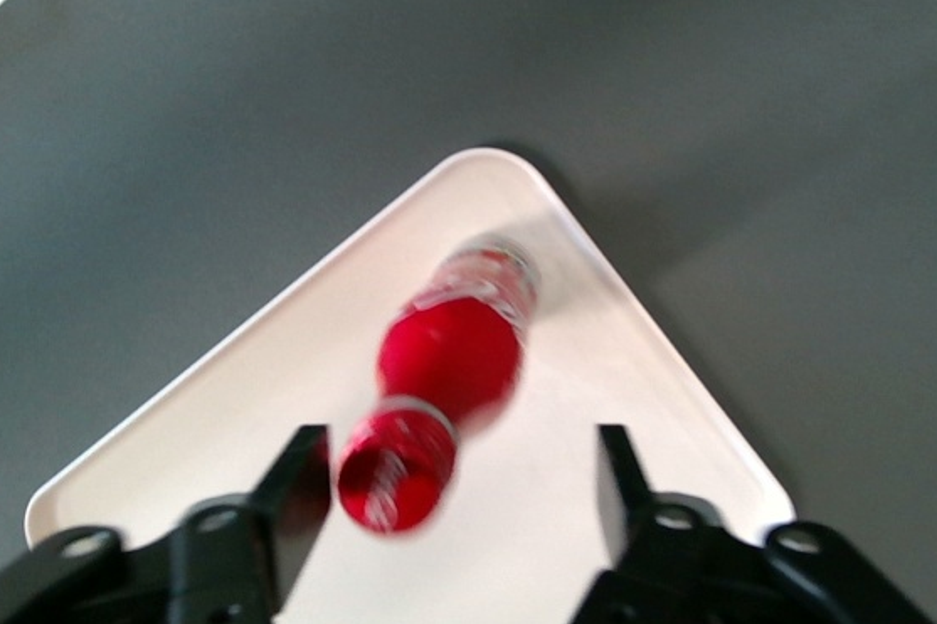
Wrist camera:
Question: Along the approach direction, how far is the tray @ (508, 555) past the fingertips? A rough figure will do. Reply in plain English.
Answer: Along where the gripper points, the separation between its tips and the tray @ (508, 555) is 18 cm.

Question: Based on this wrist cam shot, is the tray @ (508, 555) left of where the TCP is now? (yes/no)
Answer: No.

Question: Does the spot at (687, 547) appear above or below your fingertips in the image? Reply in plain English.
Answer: The spot at (687, 547) appears below the fingertips in the image.

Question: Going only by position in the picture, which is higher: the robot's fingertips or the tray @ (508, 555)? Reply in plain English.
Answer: In the picture, the robot's fingertips appear higher than the tray @ (508, 555).

